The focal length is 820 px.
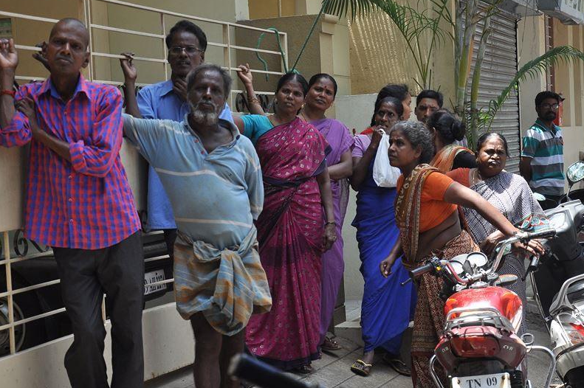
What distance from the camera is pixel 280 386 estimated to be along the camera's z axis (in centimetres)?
128

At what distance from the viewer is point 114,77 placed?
7.90 meters

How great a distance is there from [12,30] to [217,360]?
17.2ft

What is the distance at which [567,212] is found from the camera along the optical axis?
4781 millimetres

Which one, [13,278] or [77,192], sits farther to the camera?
[13,278]

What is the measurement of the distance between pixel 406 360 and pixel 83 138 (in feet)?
10.4

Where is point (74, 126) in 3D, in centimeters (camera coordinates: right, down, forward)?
(-101, -32, 383)

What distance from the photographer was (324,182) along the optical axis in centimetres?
549

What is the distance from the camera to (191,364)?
17.6 feet

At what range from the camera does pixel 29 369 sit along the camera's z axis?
410 centimetres

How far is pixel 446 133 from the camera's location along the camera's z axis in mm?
5950

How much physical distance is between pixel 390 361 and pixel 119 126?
9.39 ft

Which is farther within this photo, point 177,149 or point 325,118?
point 325,118

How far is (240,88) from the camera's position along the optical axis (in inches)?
288

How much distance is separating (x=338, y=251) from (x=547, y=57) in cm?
515

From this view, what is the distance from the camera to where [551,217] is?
4.80 metres

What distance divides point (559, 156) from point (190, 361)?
4.73 m

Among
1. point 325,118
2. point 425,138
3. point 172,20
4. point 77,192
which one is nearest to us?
point 77,192

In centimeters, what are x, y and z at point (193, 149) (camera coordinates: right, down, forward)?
(-47, -22, 396)

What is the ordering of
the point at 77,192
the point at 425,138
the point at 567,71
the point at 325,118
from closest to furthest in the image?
1. the point at 77,192
2. the point at 425,138
3. the point at 325,118
4. the point at 567,71

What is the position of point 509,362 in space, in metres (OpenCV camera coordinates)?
(0.92, 0.71, 3.49)

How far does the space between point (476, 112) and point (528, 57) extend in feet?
22.4
